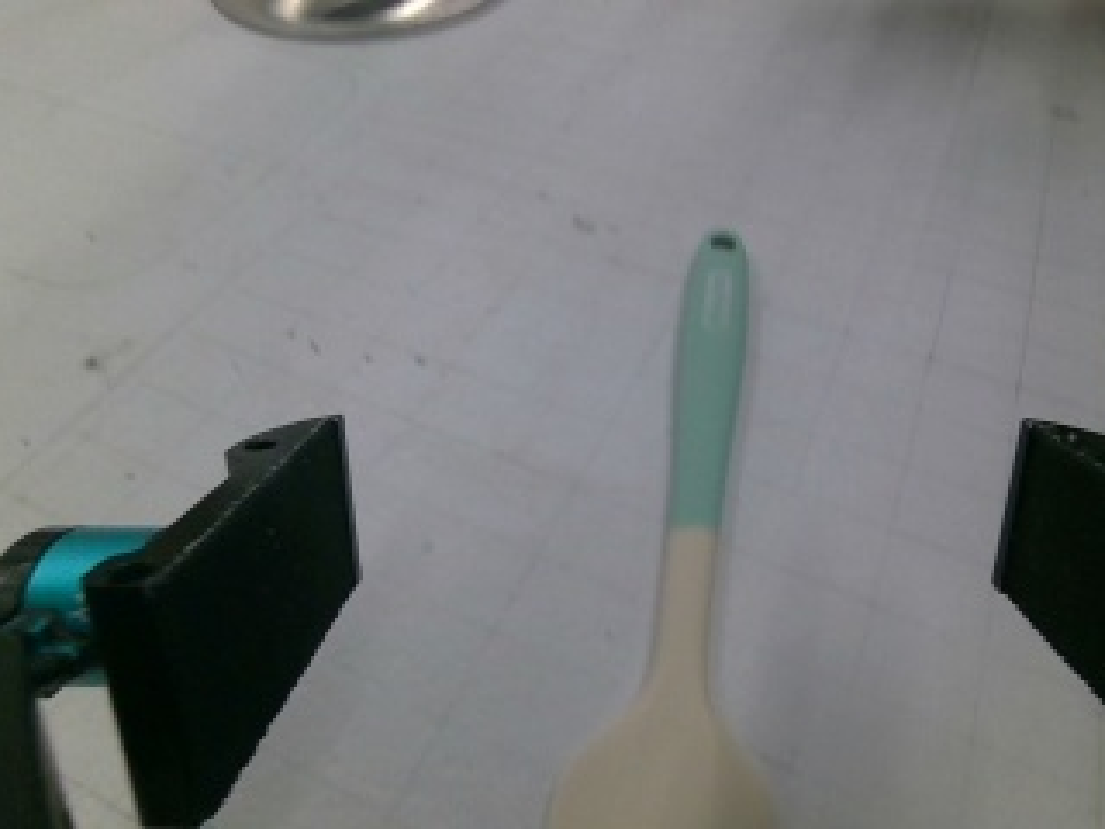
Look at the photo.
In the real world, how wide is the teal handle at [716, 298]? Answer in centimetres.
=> approximately 1.7 centimetres
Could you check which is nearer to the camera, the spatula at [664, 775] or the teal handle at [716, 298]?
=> the spatula
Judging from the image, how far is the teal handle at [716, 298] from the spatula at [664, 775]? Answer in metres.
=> approximately 0.131 metres
